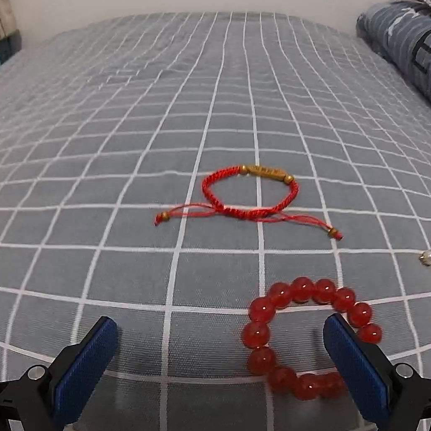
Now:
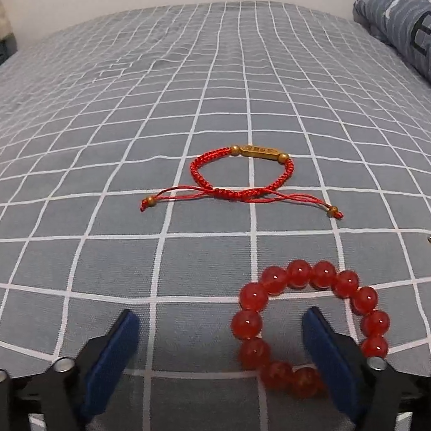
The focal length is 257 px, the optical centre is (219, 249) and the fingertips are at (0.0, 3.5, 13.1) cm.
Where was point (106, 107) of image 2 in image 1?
[115, 116]
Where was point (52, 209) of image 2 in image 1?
[64, 218]
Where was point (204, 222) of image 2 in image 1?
[215, 239]
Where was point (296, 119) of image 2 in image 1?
[299, 139]
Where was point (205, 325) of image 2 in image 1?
[217, 334]
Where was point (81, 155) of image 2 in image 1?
[92, 164]
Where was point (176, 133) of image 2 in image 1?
[186, 148]
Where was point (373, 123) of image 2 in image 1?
[372, 144]
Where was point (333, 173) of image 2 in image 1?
[334, 194]
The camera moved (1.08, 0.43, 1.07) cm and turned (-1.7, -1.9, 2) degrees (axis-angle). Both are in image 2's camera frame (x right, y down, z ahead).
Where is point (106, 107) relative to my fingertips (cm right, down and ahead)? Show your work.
Match in image 1: (115, 116)
Lens distortion: too large to triangulate
Depth by eye ≈ 24.3 cm
Right of the camera ≈ -13.1 cm
Down from the camera ≈ -16.4 cm
From the fingertips = (right, down, depth) - fingertips = (-13.1, -16.4, 24.3) - (0.0, 3.5, 13.1) = (-13.1, -19.9, 11.2) cm
Between the fingers? no
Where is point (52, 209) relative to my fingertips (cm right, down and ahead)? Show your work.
Match in image 1: (64, 218)
Lens distortion: too large to triangulate
Depth by eye ≈ 15.2 cm
Right of the camera ≈ -11.9 cm
Down from the camera ≈ -2.8 cm
From the fingertips = (right, down, depth) - fingertips = (-11.9, -2.8, 15.2) - (0.0, 3.5, 13.1) = (-11.9, -6.3, 2.1) cm
Between the fingers? no
